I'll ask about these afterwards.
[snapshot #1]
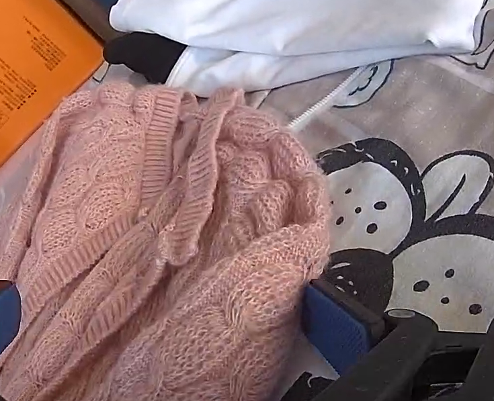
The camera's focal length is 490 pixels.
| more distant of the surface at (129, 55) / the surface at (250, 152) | The surface at (129, 55). |
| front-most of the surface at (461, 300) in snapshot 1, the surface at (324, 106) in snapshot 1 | The surface at (461, 300) in snapshot 1. |
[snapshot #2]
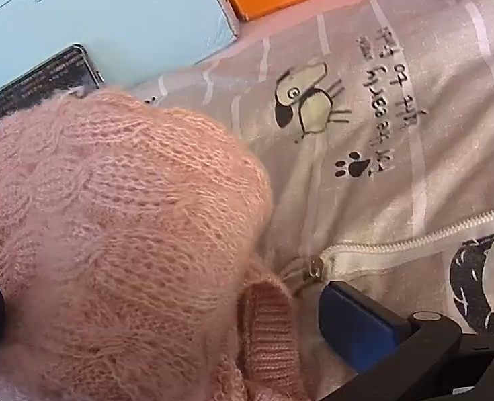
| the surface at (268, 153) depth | 9.7 inches. |
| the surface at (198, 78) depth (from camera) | 15.1 inches. |
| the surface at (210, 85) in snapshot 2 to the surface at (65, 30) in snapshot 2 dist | 6.0 inches. |
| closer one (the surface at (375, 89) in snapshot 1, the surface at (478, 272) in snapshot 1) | The surface at (478, 272) in snapshot 1. |
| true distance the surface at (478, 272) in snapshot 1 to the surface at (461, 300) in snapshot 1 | 0.4 inches. |
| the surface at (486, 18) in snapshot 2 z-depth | 8.8 inches. |
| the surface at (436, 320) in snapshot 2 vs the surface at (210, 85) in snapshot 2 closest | The surface at (436, 320) in snapshot 2. |
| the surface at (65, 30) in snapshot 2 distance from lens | 16.0 inches. |
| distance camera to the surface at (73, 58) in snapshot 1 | 19.1 inches. |
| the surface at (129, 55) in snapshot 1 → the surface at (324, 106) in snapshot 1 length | 6.1 inches. |
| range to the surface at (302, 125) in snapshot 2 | 9.8 inches. |
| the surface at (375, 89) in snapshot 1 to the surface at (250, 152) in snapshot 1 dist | 2.7 inches. |
